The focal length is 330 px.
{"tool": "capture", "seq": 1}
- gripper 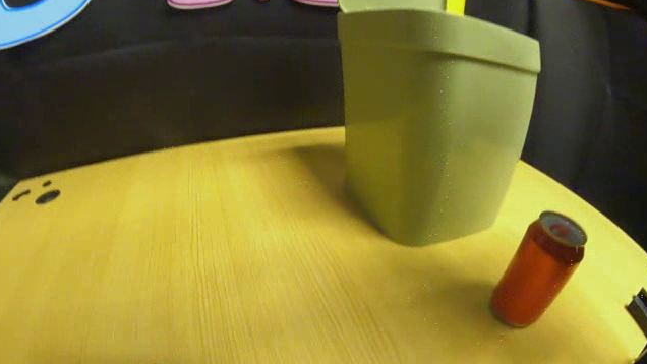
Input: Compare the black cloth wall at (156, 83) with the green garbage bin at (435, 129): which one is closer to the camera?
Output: The green garbage bin is closer.
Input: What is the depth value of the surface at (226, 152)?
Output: Maybe 59.4 centimeters.
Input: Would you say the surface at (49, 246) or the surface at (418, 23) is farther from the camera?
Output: The surface at (49, 246) is more distant.
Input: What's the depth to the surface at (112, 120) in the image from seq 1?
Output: Depth: 50.5 centimeters.
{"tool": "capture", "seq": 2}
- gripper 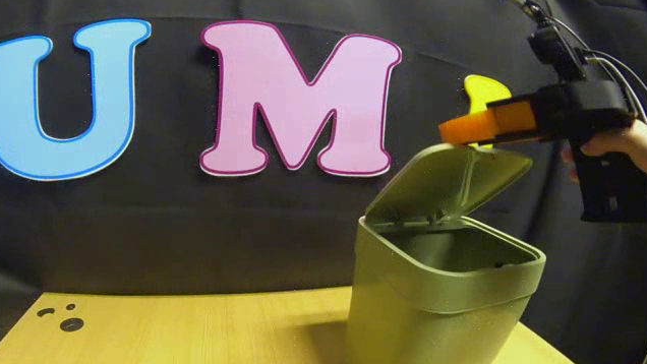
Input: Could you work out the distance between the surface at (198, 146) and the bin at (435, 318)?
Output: Approximately 43.5 centimeters.
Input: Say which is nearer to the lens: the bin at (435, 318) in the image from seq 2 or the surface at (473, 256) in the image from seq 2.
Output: The bin at (435, 318) in the image from seq 2 is closer to the camera.
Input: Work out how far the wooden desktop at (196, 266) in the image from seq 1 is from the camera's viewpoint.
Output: Looks like 31.0 centimeters.
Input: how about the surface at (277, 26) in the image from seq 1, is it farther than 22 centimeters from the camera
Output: yes
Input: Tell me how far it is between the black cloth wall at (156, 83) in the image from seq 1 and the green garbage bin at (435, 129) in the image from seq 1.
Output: Approximately 46.4 centimeters.
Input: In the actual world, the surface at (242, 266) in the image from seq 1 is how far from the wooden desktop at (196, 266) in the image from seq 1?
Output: Somewhere around 5.0 centimeters.
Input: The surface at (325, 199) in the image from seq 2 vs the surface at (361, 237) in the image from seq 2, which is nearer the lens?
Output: the surface at (361, 237) in the image from seq 2
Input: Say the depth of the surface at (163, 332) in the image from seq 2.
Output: 49.3 centimeters, roughly.
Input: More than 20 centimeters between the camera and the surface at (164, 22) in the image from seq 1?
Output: yes
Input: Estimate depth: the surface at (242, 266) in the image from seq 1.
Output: Roughly 31.5 centimeters from the viewpoint.
